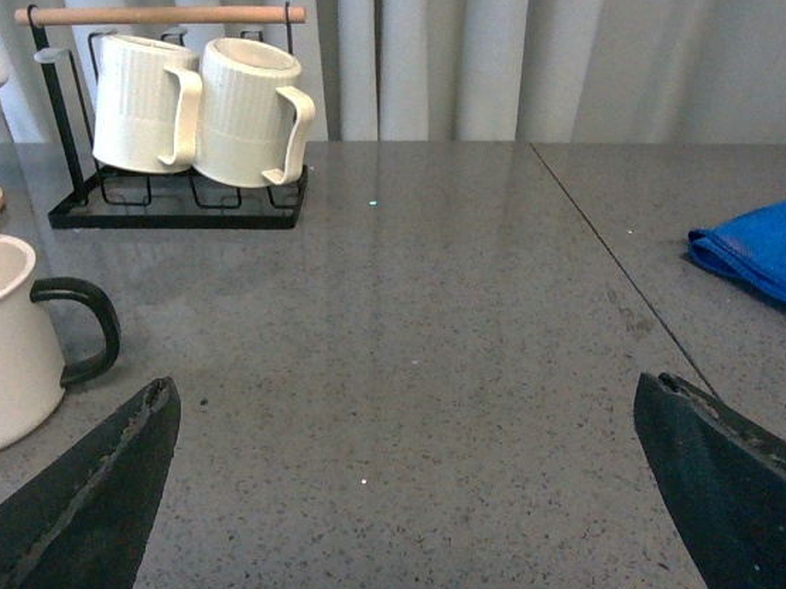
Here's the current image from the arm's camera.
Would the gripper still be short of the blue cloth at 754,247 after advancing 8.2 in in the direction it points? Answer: yes
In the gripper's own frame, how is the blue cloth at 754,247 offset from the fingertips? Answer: right by 300 mm / down by 131 mm / forward by 295 mm
